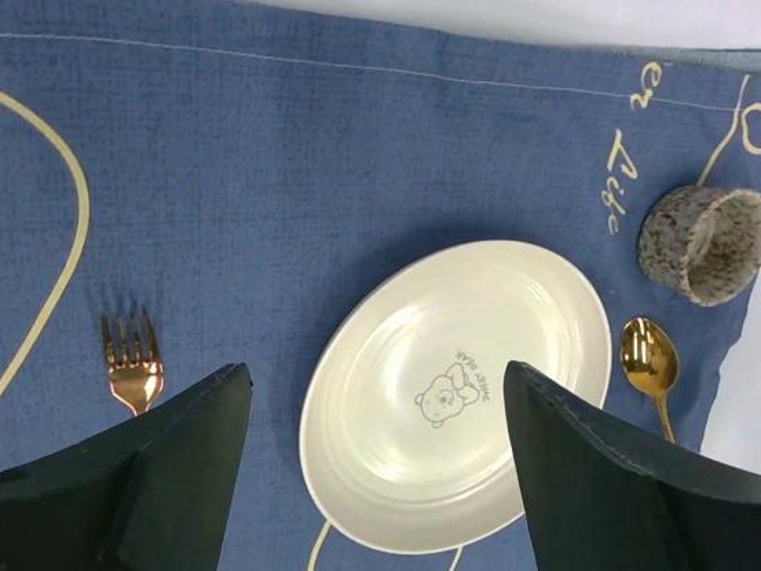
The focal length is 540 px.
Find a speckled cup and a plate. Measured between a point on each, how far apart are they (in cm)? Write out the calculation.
Speckled cup: pixel (720, 257), depth ≈ 35.1 cm
Plate: pixel (409, 464), depth ≈ 33.3 cm
Offset in the image plane ≈ 24.4 cm
Depth offset = 35.1 − 33.3 = 1.8 cm
Distance = √(offset in the image plane² + depth offset²) = √(24.4² + 1.8²) = 24.5 cm
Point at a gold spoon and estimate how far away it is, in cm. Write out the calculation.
Position in the image: (650, 361)
Edges: (637, 388), (678, 367)
Apparent size = √((678 − 637)² + (388 − 367)²) = 46 px
True size ≈ 3.0 cm
Depth = focal length × true size / apparent size = 540 × 3.0 / 46 = 35.2 cm
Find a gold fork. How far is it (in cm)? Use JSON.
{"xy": [136, 376], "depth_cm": 25.4}
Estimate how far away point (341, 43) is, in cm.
23.2
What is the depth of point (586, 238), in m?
0.321
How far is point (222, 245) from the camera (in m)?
0.248
